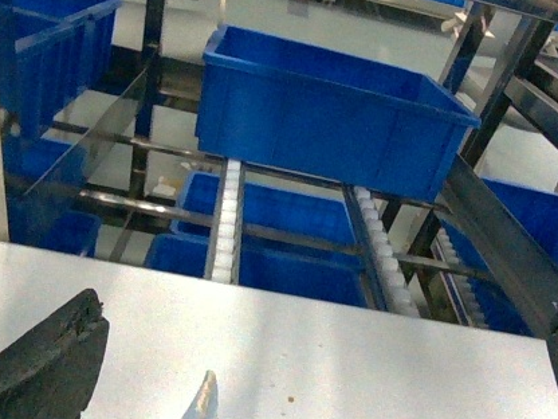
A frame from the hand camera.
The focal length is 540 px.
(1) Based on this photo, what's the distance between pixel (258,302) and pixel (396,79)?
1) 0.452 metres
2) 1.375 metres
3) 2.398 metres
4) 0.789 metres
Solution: 4)
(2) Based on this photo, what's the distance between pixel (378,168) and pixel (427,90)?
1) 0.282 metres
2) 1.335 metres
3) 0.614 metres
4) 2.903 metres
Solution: 1)
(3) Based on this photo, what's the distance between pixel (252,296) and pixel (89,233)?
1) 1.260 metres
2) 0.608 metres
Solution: 2)
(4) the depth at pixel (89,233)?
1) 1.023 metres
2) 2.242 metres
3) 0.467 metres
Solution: 1)
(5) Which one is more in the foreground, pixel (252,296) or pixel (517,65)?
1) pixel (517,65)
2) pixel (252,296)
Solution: 2)
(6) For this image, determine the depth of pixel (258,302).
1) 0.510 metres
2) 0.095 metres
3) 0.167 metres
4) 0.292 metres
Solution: 1)
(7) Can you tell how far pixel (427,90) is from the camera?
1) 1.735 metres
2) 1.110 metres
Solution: 2)
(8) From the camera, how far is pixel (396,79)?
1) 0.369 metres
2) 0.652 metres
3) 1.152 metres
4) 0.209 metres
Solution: 3)
